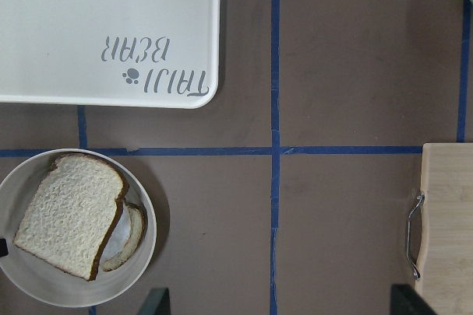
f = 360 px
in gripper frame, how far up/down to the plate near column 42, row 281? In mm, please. Down: 127 mm.
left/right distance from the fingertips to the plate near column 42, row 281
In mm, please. Left: 282 mm.
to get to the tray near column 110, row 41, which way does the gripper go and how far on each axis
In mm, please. Left: 185 mm; up: 175 mm; forward: 303 mm.
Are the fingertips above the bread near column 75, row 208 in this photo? No.
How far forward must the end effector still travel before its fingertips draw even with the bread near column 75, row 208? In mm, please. 283 mm.
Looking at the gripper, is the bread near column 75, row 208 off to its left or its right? Left.
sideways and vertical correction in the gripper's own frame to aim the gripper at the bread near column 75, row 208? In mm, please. Left: 229 mm; down: 29 mm.
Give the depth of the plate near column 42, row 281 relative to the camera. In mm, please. 466 mm.
